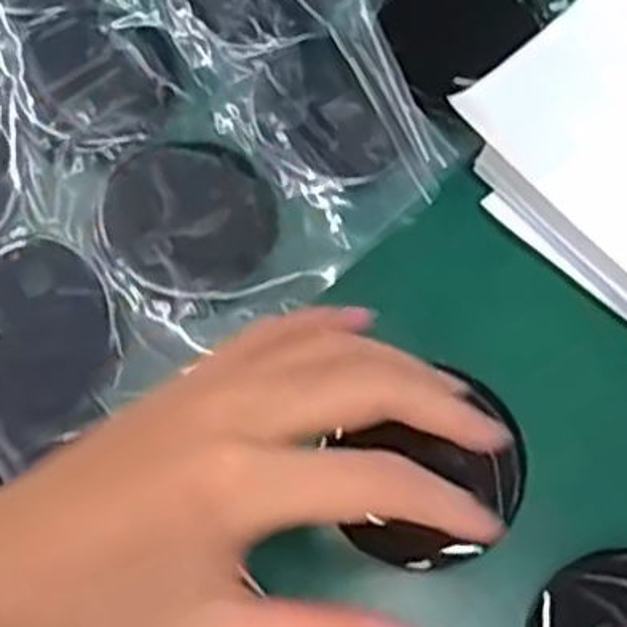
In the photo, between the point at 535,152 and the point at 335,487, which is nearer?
the point at 335,487

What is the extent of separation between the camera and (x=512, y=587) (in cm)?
41.9

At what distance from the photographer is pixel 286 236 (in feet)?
1.37

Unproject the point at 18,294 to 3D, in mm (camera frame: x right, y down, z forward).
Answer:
(-124, -9, 411)

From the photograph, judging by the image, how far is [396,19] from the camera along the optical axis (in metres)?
0.45

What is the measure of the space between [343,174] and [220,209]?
56mm

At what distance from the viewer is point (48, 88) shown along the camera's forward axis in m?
0.44

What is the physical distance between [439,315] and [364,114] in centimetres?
9.7

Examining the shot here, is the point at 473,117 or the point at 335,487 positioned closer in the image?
the point at 335,487

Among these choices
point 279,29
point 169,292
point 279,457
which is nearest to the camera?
point 279,457

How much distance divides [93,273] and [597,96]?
0.22m

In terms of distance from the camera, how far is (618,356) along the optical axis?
1.384ft

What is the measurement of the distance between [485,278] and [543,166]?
0.174 feet

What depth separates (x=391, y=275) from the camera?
41.9 cm

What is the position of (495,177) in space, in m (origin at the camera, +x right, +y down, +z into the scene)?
(0.077, -0.058, 0.416)

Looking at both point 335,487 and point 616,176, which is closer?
point 335,487

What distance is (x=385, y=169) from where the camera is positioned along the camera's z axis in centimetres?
43.0

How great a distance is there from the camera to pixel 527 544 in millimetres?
421

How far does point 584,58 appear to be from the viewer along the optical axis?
16.30 inches

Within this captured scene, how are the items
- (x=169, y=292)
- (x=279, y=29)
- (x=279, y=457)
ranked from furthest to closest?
(x=279, y=29)
(x=169, y=292)
(x=279, y=457)

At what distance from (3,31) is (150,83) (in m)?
0.07

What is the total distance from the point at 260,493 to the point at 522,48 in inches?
9.53

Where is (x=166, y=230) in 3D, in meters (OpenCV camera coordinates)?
(-0.062, -0.036, 0.416)
